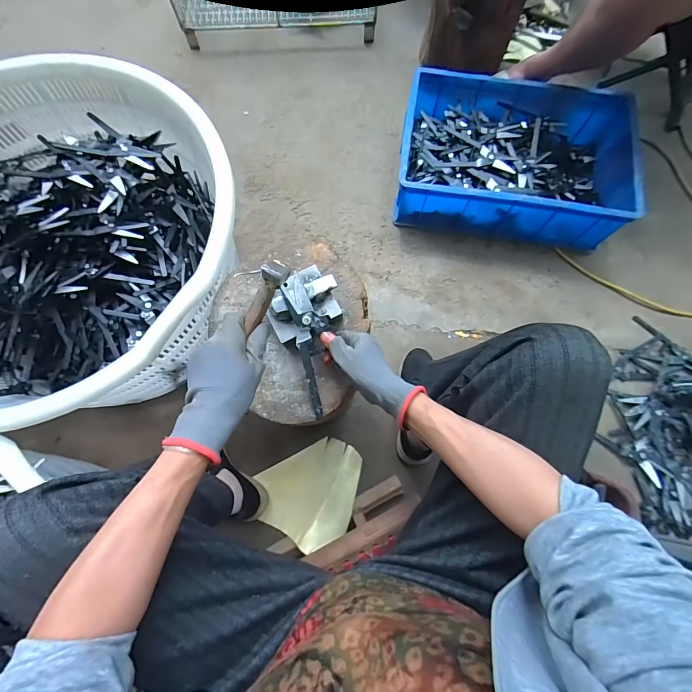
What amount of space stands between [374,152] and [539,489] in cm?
94.7

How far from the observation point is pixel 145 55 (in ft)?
3.540

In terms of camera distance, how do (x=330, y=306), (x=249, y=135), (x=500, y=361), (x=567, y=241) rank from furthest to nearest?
1. (x=249, y=135)
2. (x=567, y=241)
3. (x=330, y=306)
4. (x=500, y=361)

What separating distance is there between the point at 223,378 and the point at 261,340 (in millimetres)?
57

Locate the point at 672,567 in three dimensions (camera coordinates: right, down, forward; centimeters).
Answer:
(21.5, 14.7, 23.2)

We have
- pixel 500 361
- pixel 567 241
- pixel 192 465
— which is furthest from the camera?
pixel 567 241

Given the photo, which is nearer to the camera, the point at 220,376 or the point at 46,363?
the point at 220,376

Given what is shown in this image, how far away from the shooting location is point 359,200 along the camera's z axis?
3.029 feet

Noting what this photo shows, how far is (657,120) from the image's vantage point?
39.53 inches

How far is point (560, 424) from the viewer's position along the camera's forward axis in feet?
1.103

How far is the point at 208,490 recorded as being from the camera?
1.805 ft

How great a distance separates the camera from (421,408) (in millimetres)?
377

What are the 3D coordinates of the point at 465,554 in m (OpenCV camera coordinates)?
(0.133, 0.232, 0.392)

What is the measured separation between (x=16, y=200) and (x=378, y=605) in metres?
0.859

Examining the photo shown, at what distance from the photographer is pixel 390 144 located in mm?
968

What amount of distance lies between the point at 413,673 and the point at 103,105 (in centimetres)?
96.8

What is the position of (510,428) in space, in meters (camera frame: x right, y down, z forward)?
(0.169, 0.084, 0.360)

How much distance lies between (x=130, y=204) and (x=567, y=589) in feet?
2.976

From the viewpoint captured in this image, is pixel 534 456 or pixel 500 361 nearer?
pixel 534 456

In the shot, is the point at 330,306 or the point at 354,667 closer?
the point at 354,667

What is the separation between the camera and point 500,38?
3.057 ft

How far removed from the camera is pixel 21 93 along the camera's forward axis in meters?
0.662

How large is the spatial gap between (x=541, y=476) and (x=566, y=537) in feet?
0.181
